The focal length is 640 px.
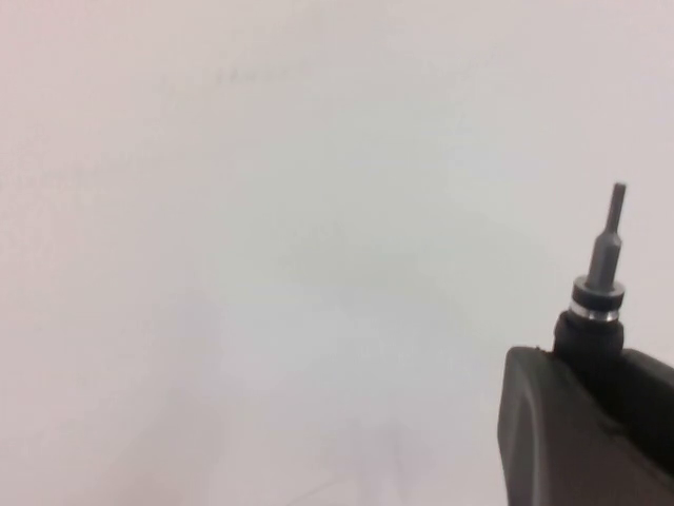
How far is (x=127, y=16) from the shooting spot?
23.7cm

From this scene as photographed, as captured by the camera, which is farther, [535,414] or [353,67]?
[353,67]

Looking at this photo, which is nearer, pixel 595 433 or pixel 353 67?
pixel 595 433

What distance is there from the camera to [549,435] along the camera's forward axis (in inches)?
3.11

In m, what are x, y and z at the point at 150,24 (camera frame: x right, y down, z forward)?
(-0.068, -0.090, 0.238)

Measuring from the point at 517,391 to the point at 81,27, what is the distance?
209mm

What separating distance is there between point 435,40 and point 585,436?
0.673 feet

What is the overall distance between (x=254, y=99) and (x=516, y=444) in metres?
0.176

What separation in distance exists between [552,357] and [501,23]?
19.0 cm

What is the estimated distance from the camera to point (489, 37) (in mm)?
256

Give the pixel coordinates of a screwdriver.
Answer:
[602,270]

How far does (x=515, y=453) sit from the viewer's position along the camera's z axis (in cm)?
10.3

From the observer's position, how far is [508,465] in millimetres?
109

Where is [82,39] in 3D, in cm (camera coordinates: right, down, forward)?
(-9.1, -8.3, 23.5)

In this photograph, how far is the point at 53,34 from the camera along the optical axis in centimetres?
23.4

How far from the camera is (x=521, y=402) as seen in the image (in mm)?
98

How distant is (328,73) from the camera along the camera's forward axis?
24.5 centimetres

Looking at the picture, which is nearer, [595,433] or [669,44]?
[595,433]
